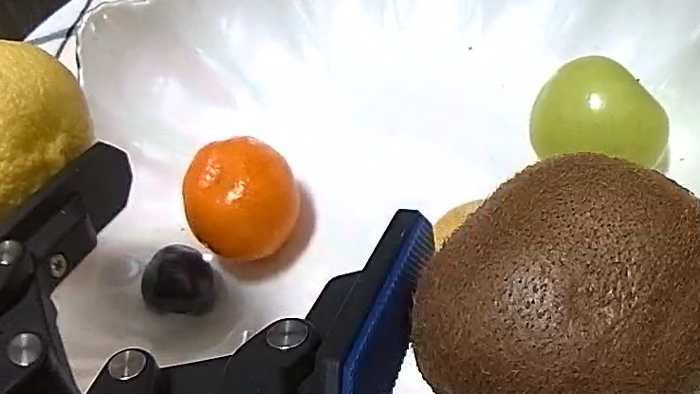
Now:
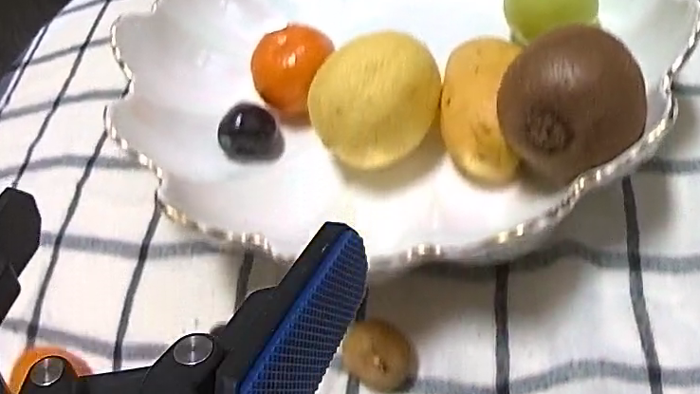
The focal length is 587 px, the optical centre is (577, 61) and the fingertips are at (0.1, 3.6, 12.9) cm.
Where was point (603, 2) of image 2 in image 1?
[675, 120]
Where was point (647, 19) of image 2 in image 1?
out of view
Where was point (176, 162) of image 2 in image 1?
[86, 321]
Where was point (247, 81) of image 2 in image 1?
[179, 210]
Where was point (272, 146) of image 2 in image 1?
[207, 303]
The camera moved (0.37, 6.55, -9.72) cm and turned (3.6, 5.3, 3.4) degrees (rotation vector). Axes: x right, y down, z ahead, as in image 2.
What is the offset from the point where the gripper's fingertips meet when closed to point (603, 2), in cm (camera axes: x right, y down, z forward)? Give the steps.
Same point in image 1: (675, 120)
Lens distortion: small
Corrected for the turn = (675, 120) rotated by (-3.6, -5.3, -3.4) degrees = (625, 152)
Shift in y = 152 - 2 = 150 px
Pixels from centre = 152 - 61 = 91 px
Depth = (focal length * move down - pixels from centre * move ahead) / shift = (587 * 6.55 - 91 * (-9.72)) / 150 = (3844.85 - (-884.52)) / 150 = 4729.37 / 150 = 31.5 cm
Right of the camera = (x - centre x) * depth / focal length = (603 - 577) * 31.5 / 587 = 1.4 cm
Down from the camera = (y - centre y) * depth / focal length = (2 - 61) * 31.5 / 587 = -3.2 cm
Offset = (right, down, depth) - fingertips = (1.4, -3.2, 31.5) - (0.1, 3.6, 12.9) = (1.3, -6.8, 18.6) cm
Between the fingers? no
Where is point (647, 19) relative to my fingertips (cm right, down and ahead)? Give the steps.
Same point in image 1: out of view, so can't triangulate
Depth by eye ≈ 28.1 cm
Right of the camera = (x - centre x) * depth / focal length = (647 - 577) * 28.1 / 587 = 3.4 cm
Down from the camera = (y - centre y) * depth / focal length = (19 - 61) * 28.1 / 587 = -2.0 cm
Offset = (right, down, depth) - fingertips = (3.4, -2.0, 28.1) - (0.1, 3.6, 12.9) = (3.3, -5.6, 15.2) cm
Between the fingers? no
